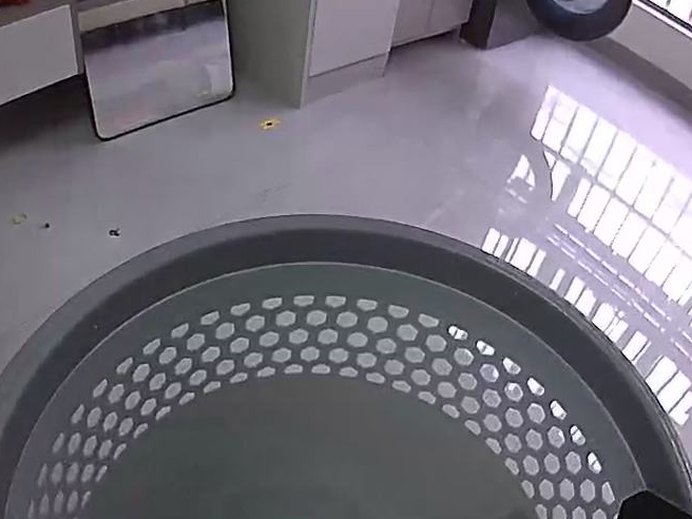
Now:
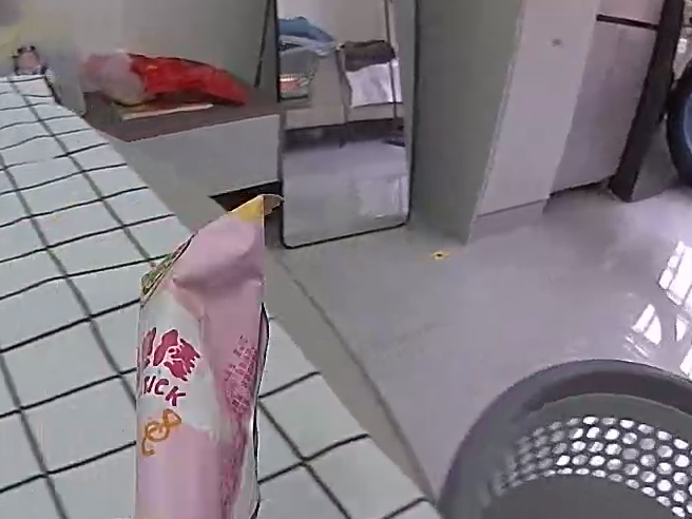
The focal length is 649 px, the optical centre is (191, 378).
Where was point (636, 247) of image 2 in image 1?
[500, 95]
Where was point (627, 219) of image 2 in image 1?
[485, 68]
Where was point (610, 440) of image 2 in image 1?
[319, 325]
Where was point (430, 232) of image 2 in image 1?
[260, 101]
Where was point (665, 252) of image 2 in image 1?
[534, 99]
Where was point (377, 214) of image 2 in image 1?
[198, 92]
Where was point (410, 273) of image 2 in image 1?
[238, 148]
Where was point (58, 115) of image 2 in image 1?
out of view
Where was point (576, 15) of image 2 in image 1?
out of view
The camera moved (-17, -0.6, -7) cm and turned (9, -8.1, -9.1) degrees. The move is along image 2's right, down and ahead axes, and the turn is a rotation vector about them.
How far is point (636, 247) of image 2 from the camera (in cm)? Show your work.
In image 1: (500, 95)
Lens distortion: too large to triangulate
Depth by eye ≈ 173.4 cm
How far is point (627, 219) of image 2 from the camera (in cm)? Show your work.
In image 1: (485, 68)
Lens distortion: too large to triangulate
Depth by eye ≈ 185.1 cm
